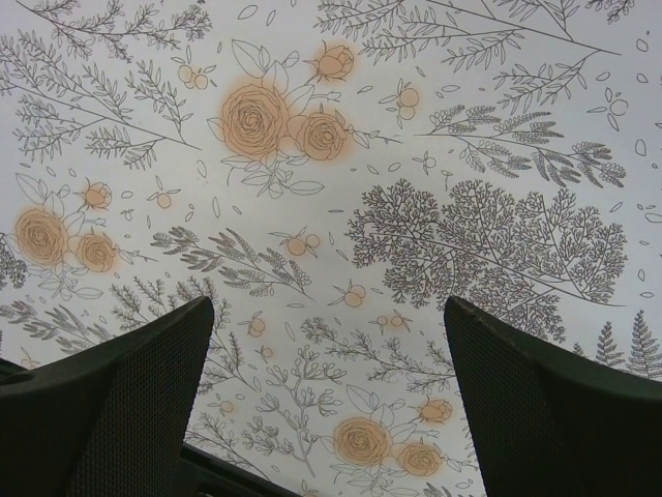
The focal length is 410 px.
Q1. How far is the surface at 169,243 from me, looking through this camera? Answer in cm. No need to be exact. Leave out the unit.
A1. 26

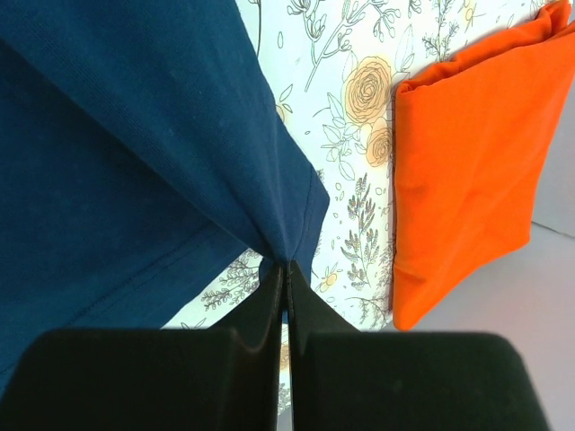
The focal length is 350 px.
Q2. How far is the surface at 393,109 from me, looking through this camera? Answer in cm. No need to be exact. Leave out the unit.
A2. 23

